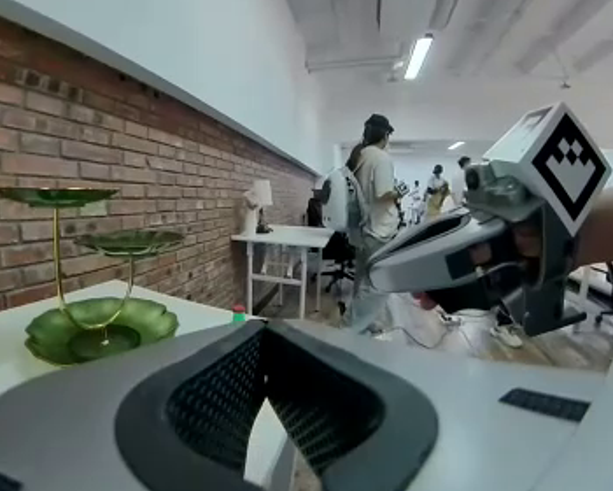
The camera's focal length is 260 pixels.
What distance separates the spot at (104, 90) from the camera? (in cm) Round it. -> 60 centimeters
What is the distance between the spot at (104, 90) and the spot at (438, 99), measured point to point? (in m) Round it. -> 4.99 meters
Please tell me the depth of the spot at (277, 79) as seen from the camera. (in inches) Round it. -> 75 inches
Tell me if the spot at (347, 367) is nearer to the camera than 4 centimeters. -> no
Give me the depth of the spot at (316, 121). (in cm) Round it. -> 374 centimeters
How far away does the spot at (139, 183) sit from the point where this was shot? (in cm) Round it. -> 84 centimeters
